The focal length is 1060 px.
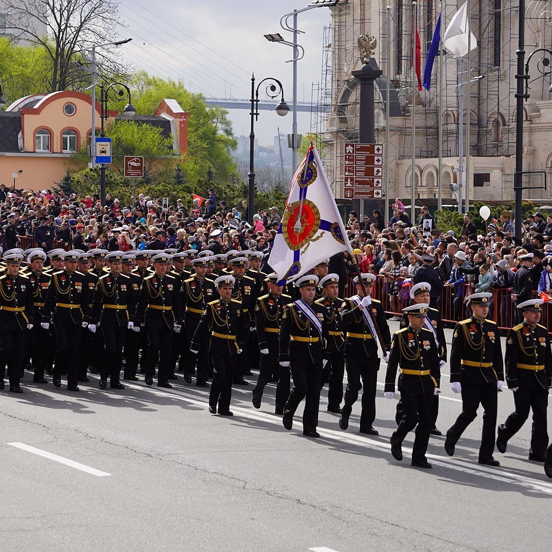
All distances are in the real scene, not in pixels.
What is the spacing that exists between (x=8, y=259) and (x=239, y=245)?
9.40m

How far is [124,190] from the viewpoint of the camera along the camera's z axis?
46.9 meters

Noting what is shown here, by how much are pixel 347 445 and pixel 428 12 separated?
53.1m

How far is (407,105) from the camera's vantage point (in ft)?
202

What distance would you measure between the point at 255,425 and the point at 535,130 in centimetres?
4558

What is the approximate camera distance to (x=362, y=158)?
100 feet

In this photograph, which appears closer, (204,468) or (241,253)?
(204,468)

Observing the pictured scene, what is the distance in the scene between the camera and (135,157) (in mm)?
38594

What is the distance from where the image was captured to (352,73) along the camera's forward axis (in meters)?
34.9

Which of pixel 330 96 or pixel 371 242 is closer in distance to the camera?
pixel 371 242

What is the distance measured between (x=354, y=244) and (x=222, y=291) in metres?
10.6

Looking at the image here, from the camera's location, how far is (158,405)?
1359 centimetres

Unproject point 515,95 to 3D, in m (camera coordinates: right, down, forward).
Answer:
(5.20, -3.91, 23.08)

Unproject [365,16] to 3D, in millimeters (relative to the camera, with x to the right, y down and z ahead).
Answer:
(5660, -16399, 67375)

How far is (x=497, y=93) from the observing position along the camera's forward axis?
60.2 metres

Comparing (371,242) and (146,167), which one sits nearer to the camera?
(371,242)

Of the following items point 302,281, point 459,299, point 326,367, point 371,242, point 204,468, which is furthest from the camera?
point 371,242

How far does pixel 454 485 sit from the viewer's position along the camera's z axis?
31.7 ft

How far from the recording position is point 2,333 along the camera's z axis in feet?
48.1

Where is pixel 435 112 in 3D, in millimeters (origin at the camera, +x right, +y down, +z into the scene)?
(9144, -9355, 61094)

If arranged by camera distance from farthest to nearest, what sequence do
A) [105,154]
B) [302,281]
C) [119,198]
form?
[119,198]
[105,154]
[302,281]

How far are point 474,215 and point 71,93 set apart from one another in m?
42.4

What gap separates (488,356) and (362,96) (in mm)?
26209
